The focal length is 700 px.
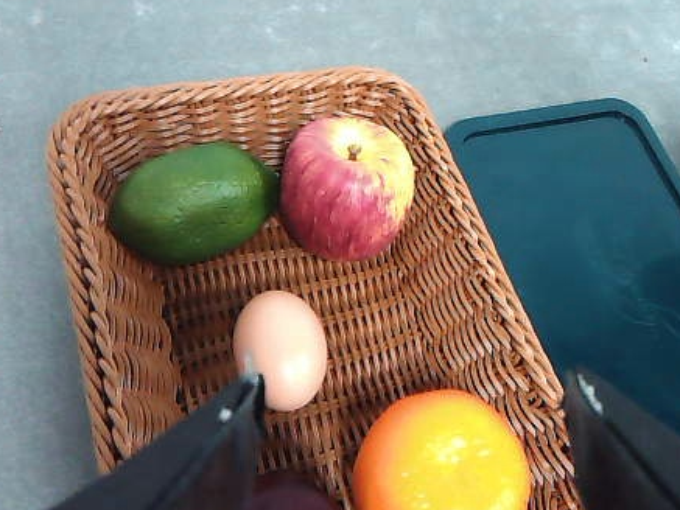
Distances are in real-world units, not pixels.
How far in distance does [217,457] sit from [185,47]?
1.388 ft

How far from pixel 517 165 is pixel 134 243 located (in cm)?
25.0

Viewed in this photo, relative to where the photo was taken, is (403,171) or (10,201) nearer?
(403,171)

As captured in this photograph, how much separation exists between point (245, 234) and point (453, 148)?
16.5 cm

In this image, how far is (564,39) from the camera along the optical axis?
542 millimetres

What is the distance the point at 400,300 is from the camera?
39.8 cm

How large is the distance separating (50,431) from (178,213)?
117 mm

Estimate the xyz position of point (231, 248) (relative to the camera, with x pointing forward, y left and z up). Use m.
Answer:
(0.374, 0.056, 0.004)

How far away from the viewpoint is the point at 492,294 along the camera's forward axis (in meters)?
0.352

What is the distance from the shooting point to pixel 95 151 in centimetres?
37.1

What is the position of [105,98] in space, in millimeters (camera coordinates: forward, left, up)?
(374, 118, 80)

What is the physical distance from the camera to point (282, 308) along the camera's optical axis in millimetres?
347

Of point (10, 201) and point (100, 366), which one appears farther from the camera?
point (10, 201)

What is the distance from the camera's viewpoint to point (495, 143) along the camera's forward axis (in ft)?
1.555

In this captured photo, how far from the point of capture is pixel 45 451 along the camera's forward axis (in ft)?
1.148

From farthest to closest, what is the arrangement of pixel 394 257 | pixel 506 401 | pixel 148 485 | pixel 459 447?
1. pixel 394 257
2. pixel 506 401
3. pixel 459 447
4. pixel 148 485

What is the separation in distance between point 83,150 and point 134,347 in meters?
0.103

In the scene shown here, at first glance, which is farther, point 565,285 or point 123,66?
point 123,66

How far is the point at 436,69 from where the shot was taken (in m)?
0.506

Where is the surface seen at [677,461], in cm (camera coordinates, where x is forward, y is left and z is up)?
(8.9, -4.4, -2.7)

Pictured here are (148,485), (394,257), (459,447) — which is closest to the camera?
(148,485)

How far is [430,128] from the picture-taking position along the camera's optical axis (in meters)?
0.396
